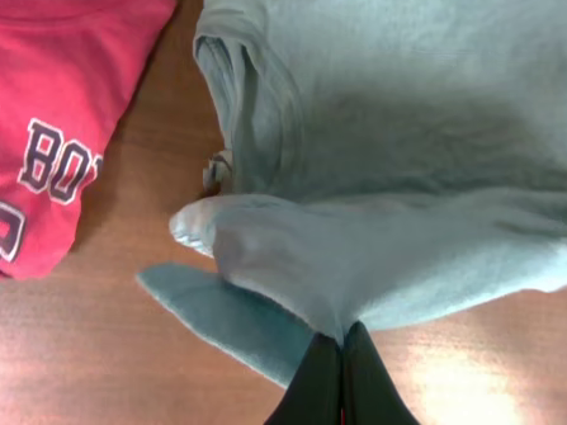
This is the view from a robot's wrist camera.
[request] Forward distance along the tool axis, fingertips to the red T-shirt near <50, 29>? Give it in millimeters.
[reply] 196 millimeters.
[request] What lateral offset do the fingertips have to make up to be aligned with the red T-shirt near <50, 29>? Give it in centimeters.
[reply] Left by 17.9 centimeters.
